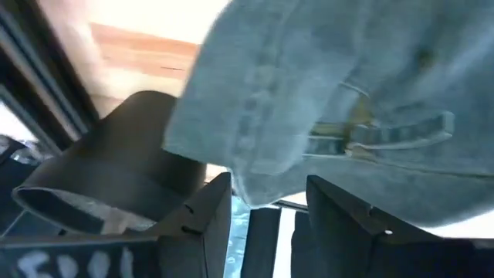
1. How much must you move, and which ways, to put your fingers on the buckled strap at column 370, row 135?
The TCP reaches the buckled strap at column 370, row 135 after a tool-frame translation of 73 mm right, 1 mm up and 65 mm forward.
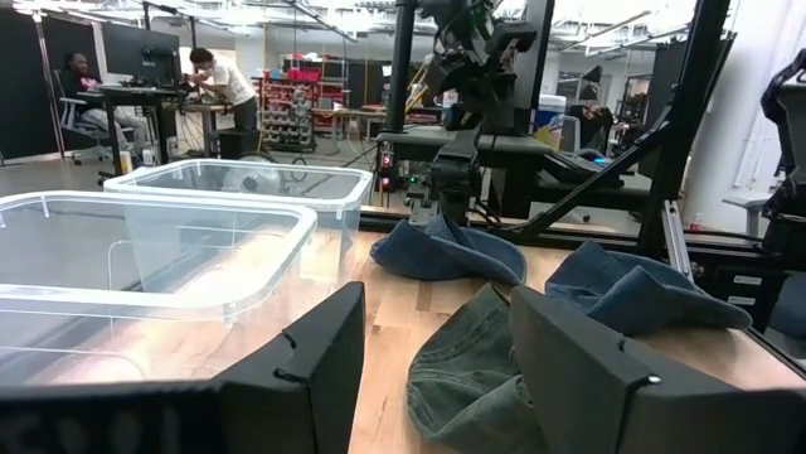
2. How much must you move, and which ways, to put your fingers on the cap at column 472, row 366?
The TCP reaches the cap at column 472, row 366 after a tool-frame translation of 48 mm right, 182 mm down and 203 mm forward.
